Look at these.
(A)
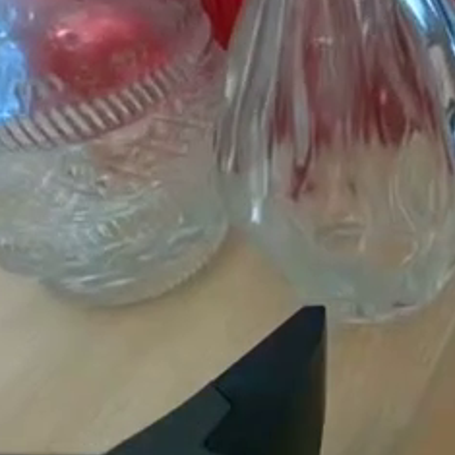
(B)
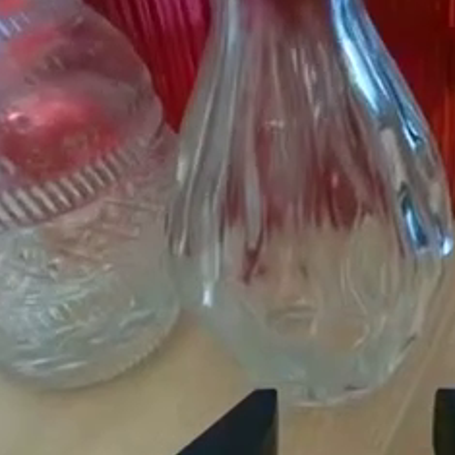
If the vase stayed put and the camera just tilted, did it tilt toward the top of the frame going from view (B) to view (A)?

no

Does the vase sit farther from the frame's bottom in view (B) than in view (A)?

no

